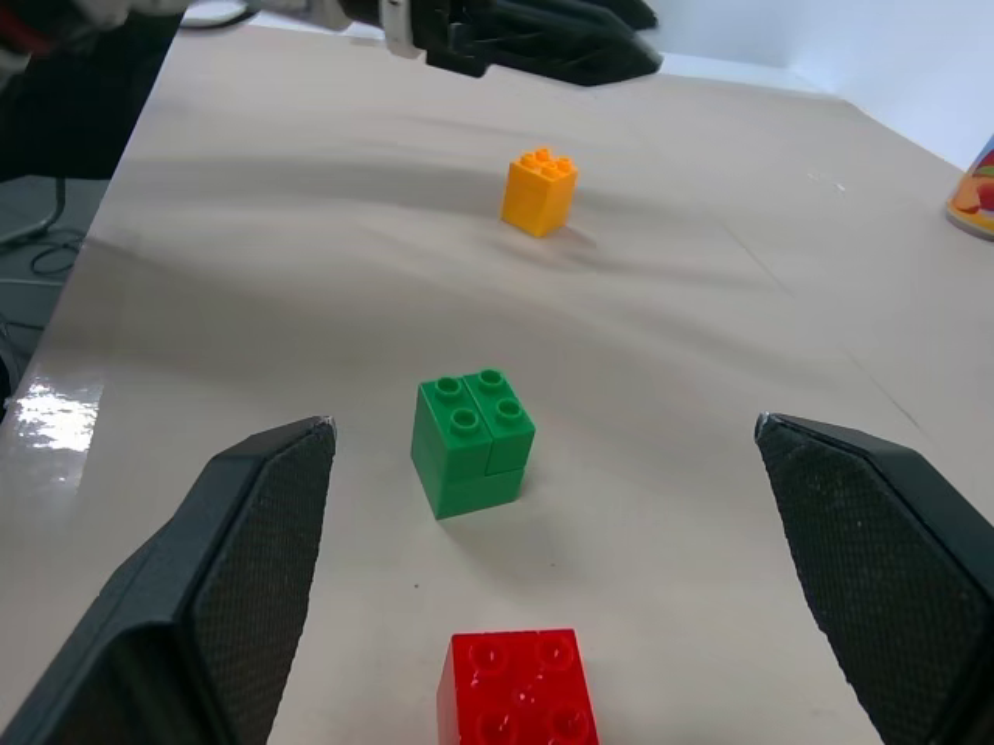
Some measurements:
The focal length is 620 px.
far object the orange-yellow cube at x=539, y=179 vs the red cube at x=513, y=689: The orange-yellow cube.
